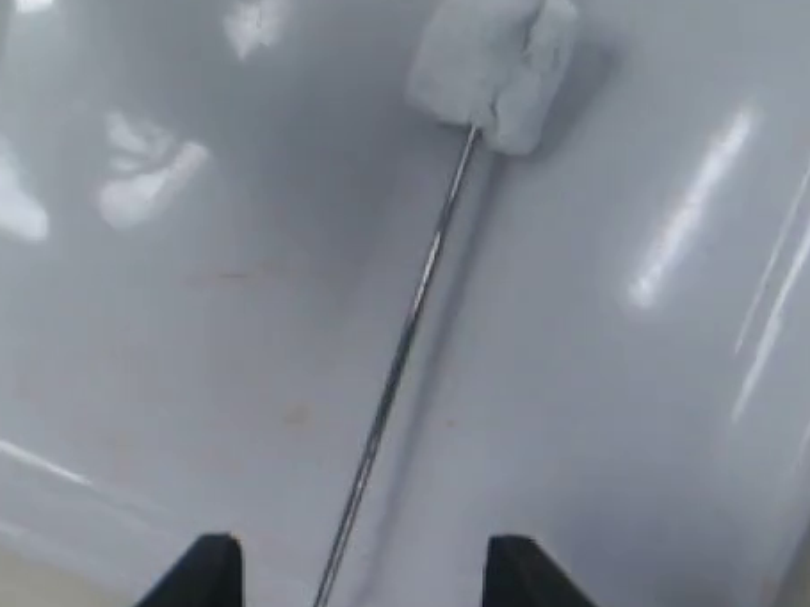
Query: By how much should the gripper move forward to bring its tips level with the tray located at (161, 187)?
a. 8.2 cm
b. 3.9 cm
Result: a. 8.2 cm
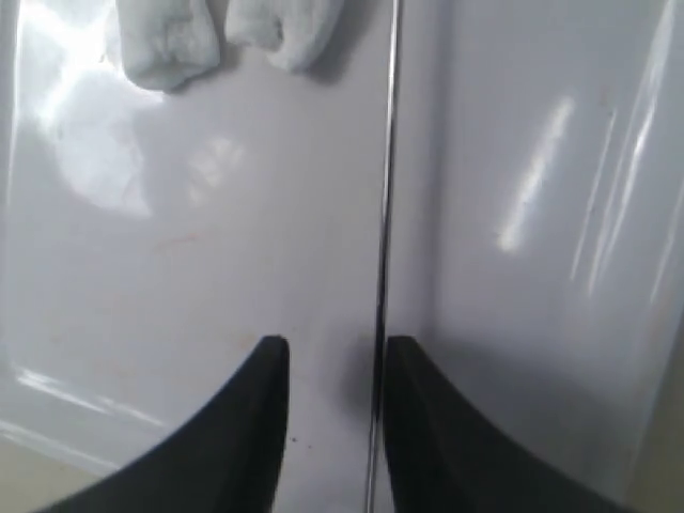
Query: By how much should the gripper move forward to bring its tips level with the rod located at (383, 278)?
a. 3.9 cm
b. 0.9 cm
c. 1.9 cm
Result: c. 1.9 cm
